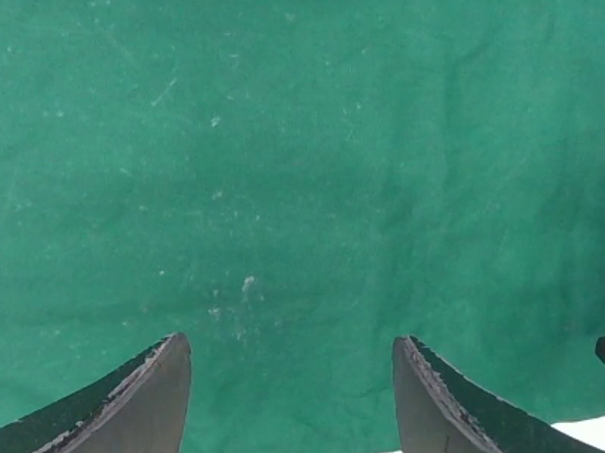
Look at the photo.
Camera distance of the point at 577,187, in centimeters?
36.4 cm from the camera.
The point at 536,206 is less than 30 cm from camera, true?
No.
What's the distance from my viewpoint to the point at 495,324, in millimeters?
Roughly 364 mm.
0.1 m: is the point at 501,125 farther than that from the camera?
Yes.
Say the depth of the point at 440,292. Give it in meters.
It's roughly 0.352 m from the lens.
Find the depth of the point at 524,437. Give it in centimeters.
Roughly 8.0 cm from the viewpoint.
